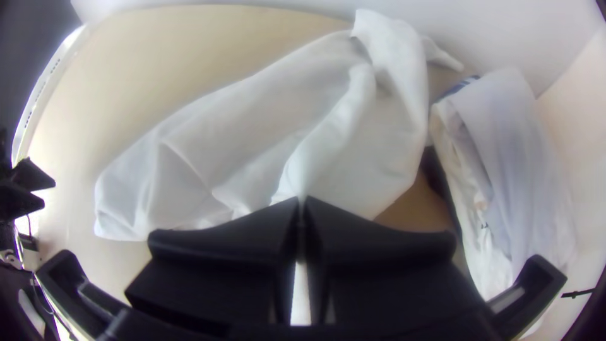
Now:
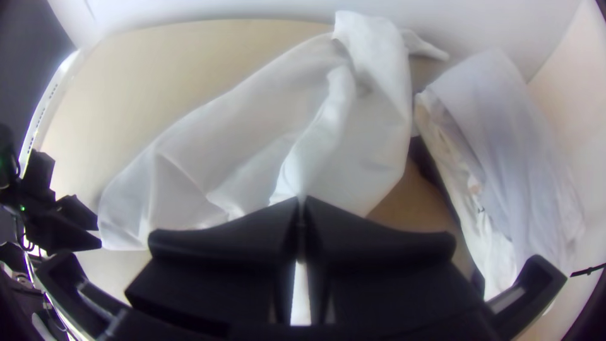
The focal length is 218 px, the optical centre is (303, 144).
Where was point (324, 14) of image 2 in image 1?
[344, 11]
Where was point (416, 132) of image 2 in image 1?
[430, 142]
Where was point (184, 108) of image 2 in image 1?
[190, 95]
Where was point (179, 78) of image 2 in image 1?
[187, 63]
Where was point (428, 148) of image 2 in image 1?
[440, 159]
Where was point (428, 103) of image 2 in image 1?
[444, 115]
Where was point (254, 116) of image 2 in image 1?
[267, 111]
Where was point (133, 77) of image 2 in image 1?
[138, 59]
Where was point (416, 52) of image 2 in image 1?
[433, 59]
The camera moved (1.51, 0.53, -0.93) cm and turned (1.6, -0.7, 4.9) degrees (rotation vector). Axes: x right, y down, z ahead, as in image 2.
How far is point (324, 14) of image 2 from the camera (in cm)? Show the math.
Match in image 1: (344, 11)
Lens distortion: too large to triangulate
Estimated depth ≈ 49.2 cm
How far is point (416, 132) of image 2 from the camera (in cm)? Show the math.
Match in image 1: (430, 142)
Lens distortion: too large to triangulate
Estimated depth ≈ 21.4 cm
